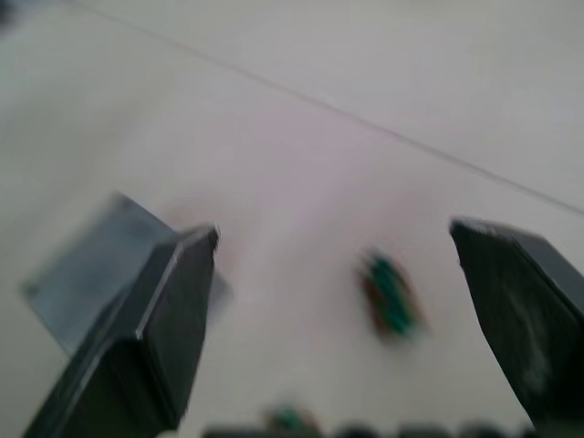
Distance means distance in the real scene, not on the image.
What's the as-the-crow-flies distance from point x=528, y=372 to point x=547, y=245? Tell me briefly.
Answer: Close to 0.025 metres.
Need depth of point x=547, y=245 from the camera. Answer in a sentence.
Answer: It's roughly 0.072 metres from the lens.
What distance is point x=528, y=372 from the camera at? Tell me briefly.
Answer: Close to 0.068 metres.
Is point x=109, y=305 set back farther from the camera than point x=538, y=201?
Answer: no
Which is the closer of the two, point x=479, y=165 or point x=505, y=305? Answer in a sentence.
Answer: Point x=505, y=305 is nearer.
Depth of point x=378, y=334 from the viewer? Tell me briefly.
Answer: Somewhere near 0.181 metres.
